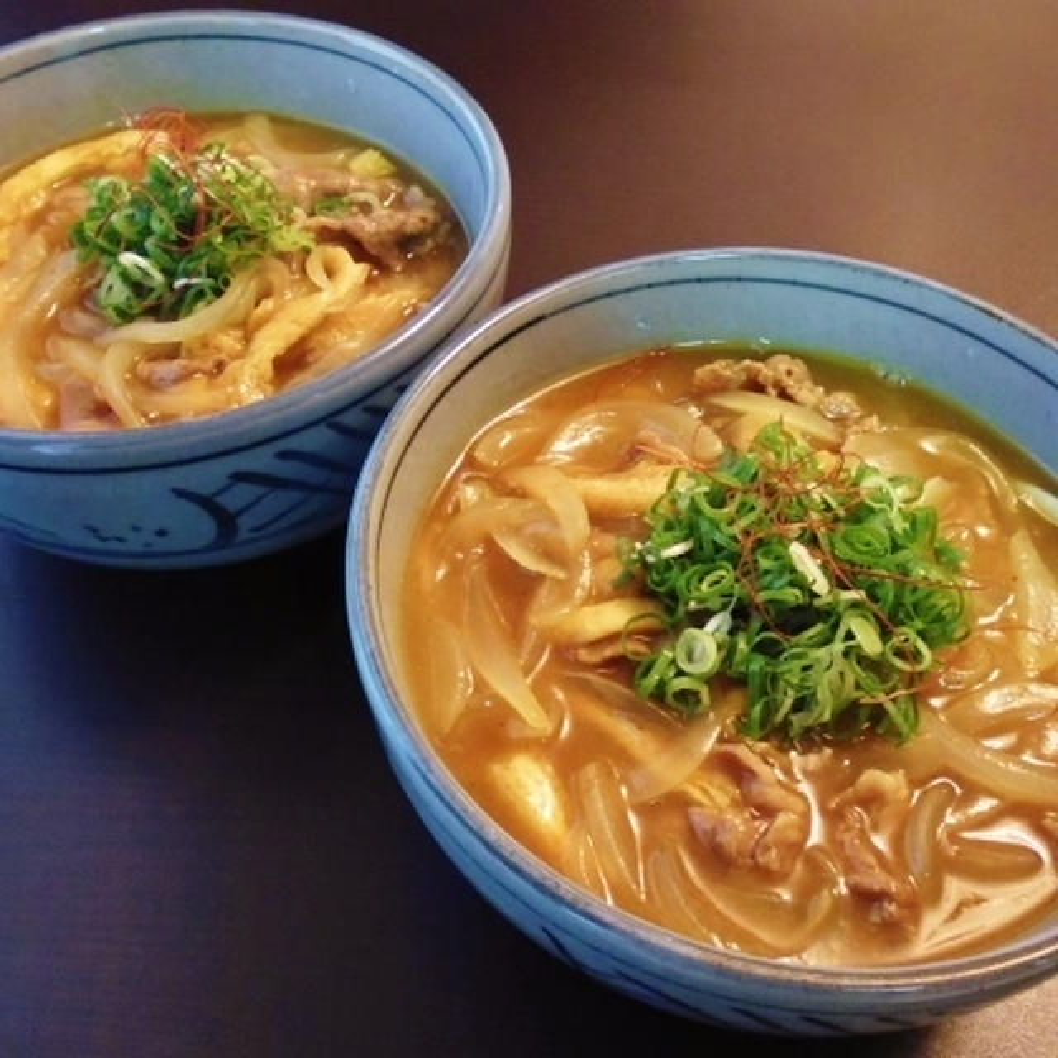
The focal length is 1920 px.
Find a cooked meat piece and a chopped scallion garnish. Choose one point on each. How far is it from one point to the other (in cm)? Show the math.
Cooked meat piece: pixel (369, 214), depth ≈ 52.4 cm
Chopped scallion garnish: pixel (799, 589), depth ≈ 40.6 cm
Gap in the image plane ≈ 14.1 cm
Depth gap = 52.4 − 40.6 = 11.8 cm
Total distance = √(gap in the image plane² + depth gap²) = √(14.1² + 11.8²) = 18.4 cm
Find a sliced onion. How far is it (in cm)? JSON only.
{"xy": [622, 430], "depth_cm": 46.0}
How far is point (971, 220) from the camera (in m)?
0.582
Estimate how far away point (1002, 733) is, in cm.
40.7
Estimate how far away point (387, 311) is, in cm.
49.7
